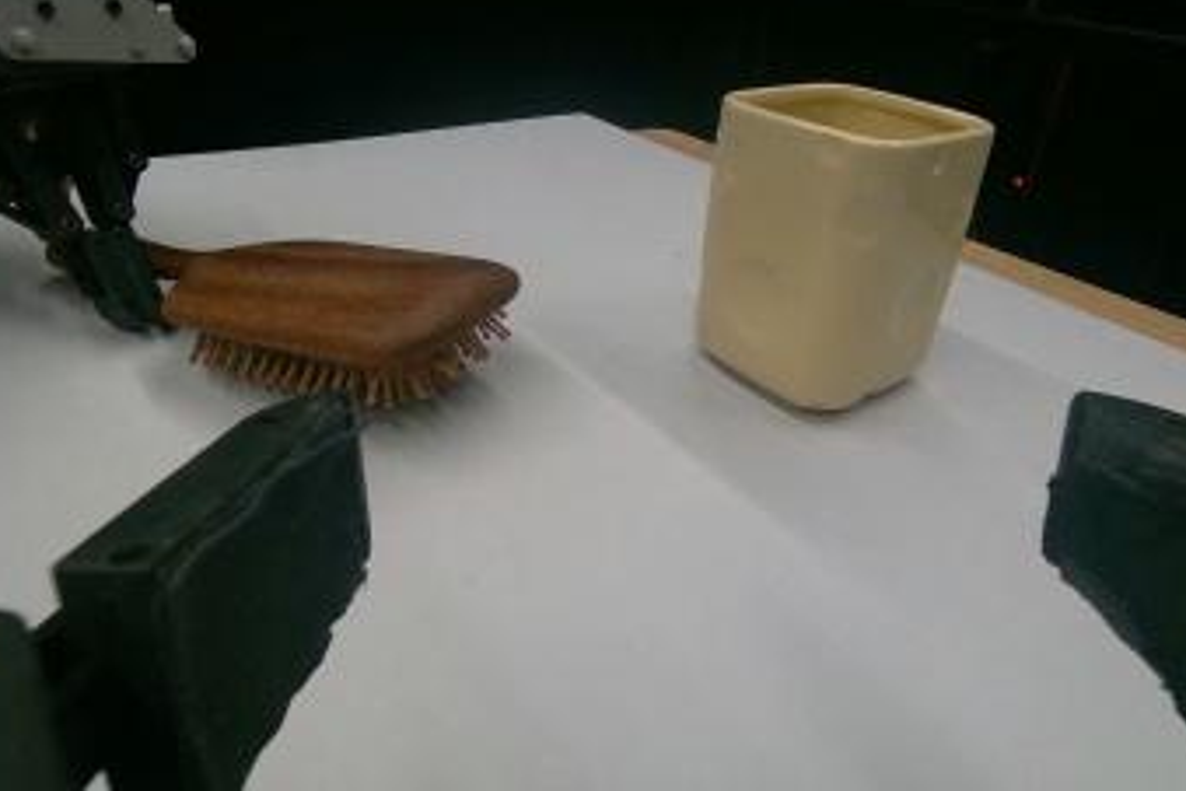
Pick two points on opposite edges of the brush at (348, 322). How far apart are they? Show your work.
Actual size ≈ 11.9 cm
Opposite edges: (166, 300), (489, 340)
Apparent size = √((489 - 166)² + (340 - 300)²) = 325 px
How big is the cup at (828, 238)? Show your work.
Actual size ≈ 13.9 cm
Opposite edges: (787, 403), (866, 88)
Apparent size = √((866 - 787)² + (403 - 88)²) = 325 px
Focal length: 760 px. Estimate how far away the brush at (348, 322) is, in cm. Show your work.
Distance from the camera = focal length × actual size / apparent size = 760 × 11.9 / 325 = 27.8 cm
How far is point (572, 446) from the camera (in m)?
0.277
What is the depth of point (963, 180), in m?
0.272
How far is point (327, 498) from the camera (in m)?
0.077
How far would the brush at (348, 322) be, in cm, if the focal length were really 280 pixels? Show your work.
Distance from the camera = focal length × actual size / apparent size = 280 × 11.9 / 325 = 10.3 cm
